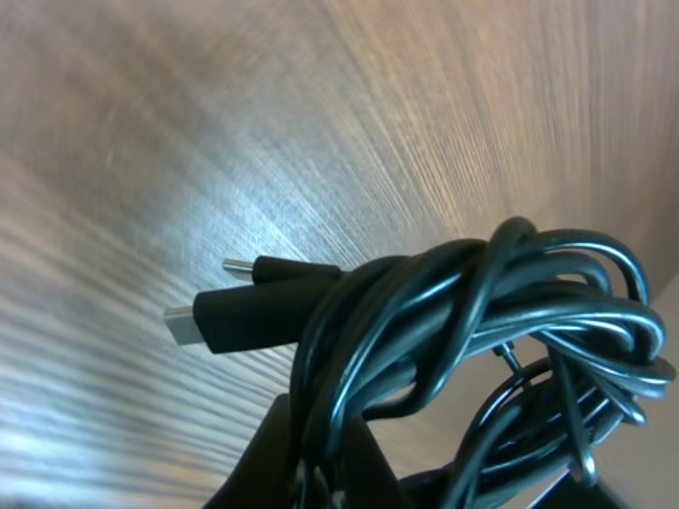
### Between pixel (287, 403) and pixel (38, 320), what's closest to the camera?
pixel (287, 403)

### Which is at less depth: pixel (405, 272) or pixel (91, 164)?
pixel (405, 272)

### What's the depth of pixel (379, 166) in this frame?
roughly 247 millimetres

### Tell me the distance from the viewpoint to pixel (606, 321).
roughly 98 millimetres

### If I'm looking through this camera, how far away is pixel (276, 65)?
roughly 183 millimetres

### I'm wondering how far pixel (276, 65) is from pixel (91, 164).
roughly 81 millimetres

